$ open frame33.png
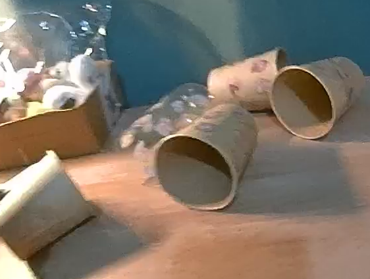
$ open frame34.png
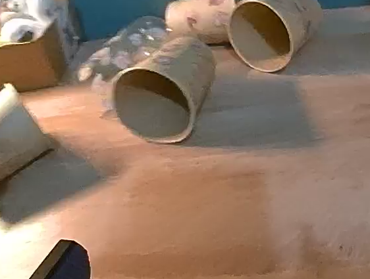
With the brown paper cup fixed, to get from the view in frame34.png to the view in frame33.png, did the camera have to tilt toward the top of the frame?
Yes.

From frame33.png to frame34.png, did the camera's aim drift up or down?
Down.

